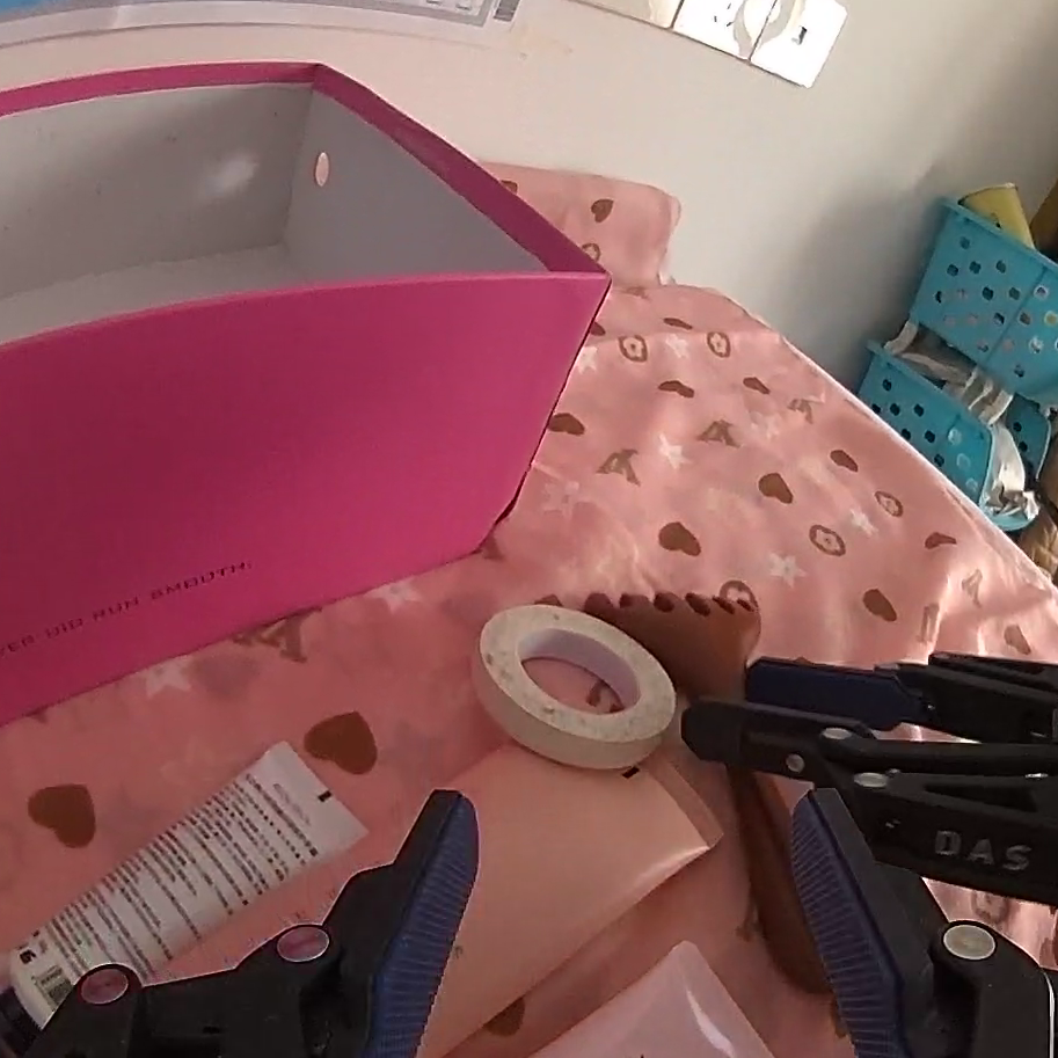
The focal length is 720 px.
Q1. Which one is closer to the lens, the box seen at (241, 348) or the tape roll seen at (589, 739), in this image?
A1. box

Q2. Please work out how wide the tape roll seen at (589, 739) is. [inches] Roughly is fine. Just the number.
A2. 2

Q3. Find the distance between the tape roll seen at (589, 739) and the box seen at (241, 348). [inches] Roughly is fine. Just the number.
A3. 5

